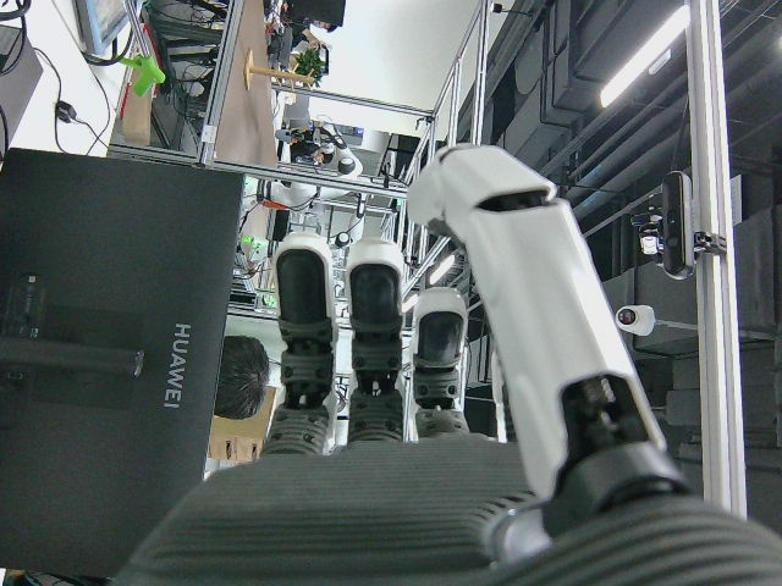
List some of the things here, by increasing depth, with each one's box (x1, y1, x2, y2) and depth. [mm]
1. black Huawei monitor: [0, 150, 243, 577], 739 mm
2. bright green clamp: [120, 54, 166, 96], 1280 mm

